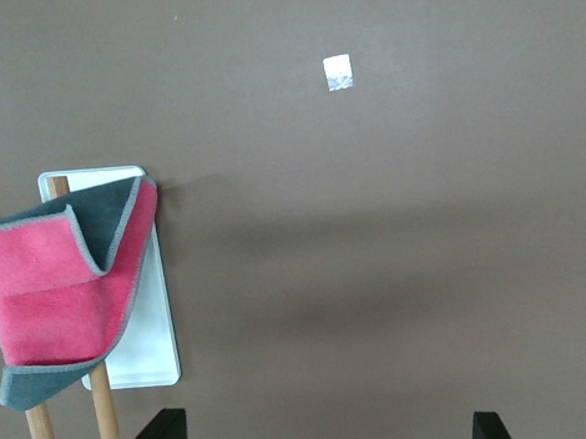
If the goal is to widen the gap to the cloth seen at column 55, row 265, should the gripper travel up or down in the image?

Down

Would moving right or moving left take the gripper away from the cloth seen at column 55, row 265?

Right

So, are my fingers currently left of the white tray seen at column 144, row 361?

No

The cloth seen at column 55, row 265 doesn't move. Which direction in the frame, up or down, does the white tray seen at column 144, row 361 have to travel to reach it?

Up

